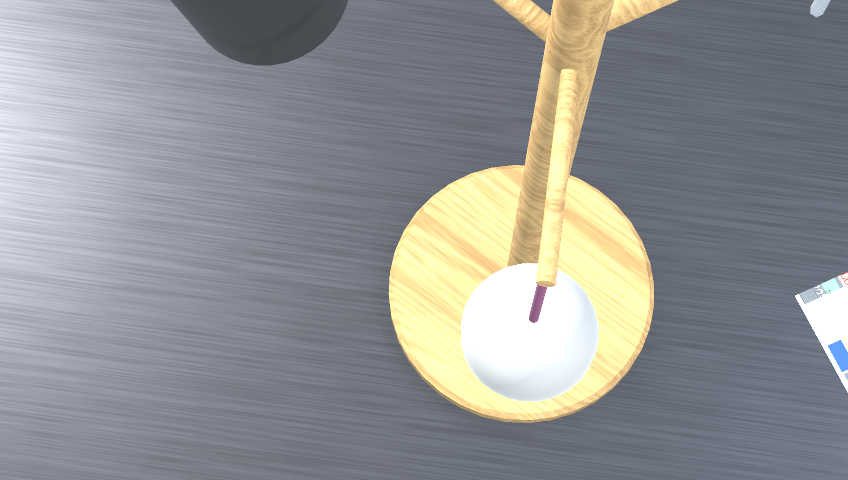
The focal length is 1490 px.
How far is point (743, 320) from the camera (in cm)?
84.3
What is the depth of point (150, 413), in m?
0.827
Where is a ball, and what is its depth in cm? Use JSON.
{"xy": [525, 344], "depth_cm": 58.3}
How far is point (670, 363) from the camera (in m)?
0.835
